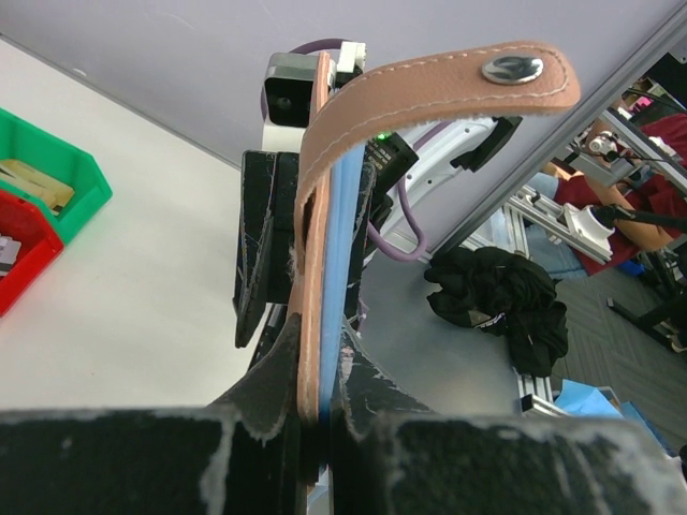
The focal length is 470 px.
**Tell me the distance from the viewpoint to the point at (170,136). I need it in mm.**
839

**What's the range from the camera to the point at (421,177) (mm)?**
481

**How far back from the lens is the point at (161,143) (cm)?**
81.7

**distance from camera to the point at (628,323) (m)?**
3.295

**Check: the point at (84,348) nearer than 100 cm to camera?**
yes

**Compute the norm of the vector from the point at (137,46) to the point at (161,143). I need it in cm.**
19.0

